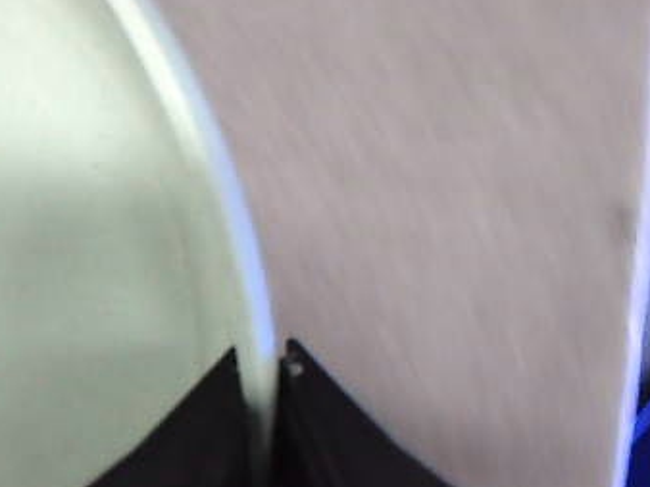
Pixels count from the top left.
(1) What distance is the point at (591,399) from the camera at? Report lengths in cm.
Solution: 25.7 cm.
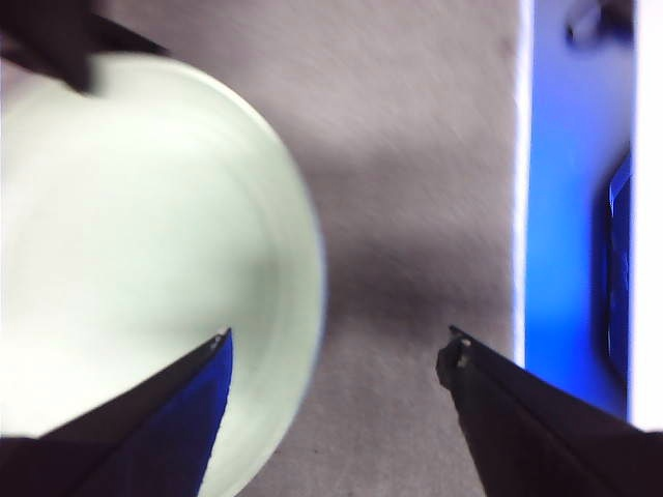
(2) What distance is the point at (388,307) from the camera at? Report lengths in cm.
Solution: 26.1 cm.
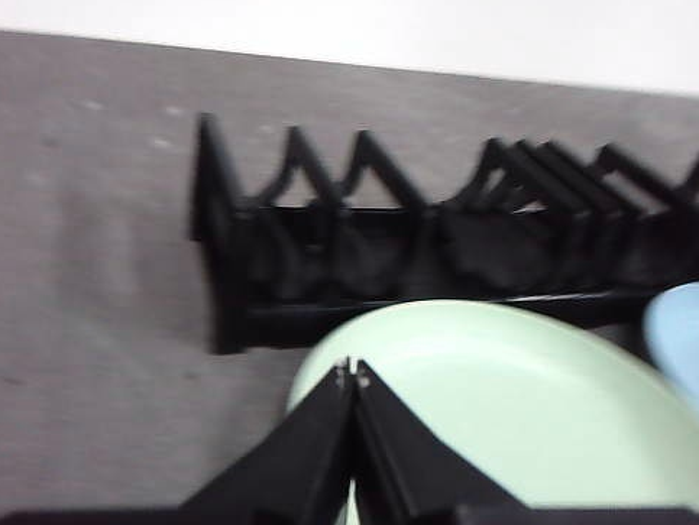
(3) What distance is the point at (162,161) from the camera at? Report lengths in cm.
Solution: 48.4 cm.
